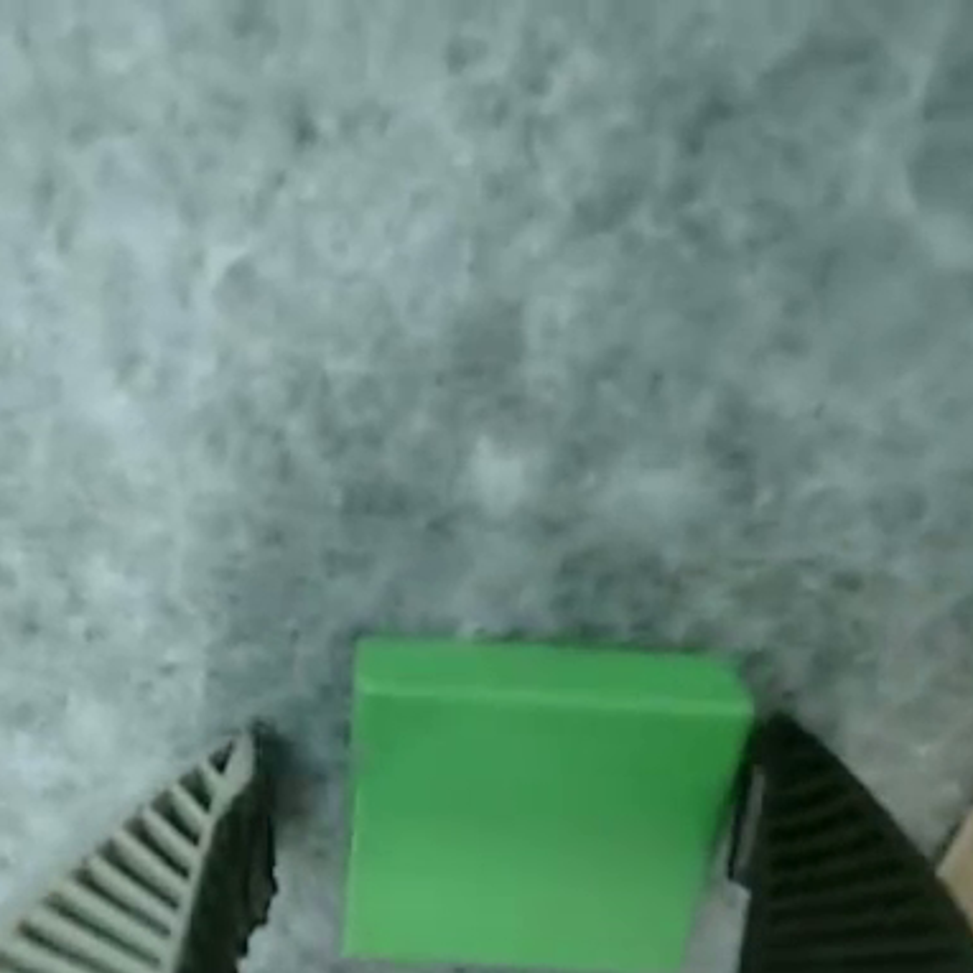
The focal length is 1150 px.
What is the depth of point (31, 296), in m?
0.090
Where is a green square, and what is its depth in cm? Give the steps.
Position in the image: (538, 783)
Opposite edges: (355, 796), (722, 817)
Size in the image = √((722 - 355)² + (817 - 796)²) = 368 px
Real size ≈ 3.4 cm
Distance from the camera = focal length × real size / size in the image = 1150 × 3.4 / 368 = 10.6 cm
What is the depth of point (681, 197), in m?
0.088
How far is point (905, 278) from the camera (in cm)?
9.1
